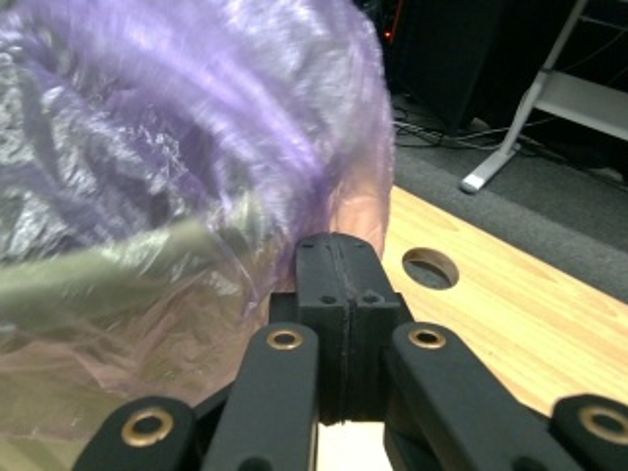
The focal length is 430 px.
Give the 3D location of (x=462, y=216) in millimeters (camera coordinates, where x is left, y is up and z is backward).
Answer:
(-516, 65, -1518)

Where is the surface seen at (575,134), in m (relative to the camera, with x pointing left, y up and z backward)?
(-1.101, 0.427, -1.842)

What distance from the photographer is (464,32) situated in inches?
61.01

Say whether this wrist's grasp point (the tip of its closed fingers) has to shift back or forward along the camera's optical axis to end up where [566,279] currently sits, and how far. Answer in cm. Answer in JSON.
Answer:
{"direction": "forward", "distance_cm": 27.6}

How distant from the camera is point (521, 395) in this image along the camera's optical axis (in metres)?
0.29

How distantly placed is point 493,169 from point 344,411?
70.95 inches

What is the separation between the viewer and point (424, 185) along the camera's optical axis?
162.9 cm

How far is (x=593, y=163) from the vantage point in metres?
1.85

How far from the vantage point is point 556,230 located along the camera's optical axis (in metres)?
1.53

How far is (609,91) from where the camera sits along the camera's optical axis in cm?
156.7

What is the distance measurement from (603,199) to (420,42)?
0.96m

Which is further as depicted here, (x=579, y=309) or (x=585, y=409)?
(x=579, y=309)

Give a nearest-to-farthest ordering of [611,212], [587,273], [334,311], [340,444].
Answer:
1. [334,311]
2. [340,444]
3. [587,273]
4. [611,212]

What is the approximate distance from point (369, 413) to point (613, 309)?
378 millimetres

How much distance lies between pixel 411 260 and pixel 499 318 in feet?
0.28

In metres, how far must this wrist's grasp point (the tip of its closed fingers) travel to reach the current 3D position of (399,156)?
1.72

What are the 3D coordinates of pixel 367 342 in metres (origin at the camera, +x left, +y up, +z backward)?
(-0.010, -0.019, -0.078)

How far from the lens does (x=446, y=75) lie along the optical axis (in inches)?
66.08

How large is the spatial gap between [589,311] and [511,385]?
0.394 ft

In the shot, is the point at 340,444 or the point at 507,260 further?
the point at 507,260

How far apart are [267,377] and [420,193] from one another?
1592 mm

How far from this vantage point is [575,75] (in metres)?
1.69

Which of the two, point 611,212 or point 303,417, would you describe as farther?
point 611,212

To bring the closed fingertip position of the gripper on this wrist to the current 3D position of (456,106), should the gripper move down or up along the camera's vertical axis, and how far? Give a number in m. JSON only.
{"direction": "up", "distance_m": 0.500}

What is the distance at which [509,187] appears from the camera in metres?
1.70

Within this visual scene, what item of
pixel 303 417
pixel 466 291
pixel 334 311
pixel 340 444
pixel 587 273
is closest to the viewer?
pixel 303 417

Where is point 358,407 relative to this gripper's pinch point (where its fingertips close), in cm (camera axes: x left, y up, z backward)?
(-0.5, -2.6, 3.2)
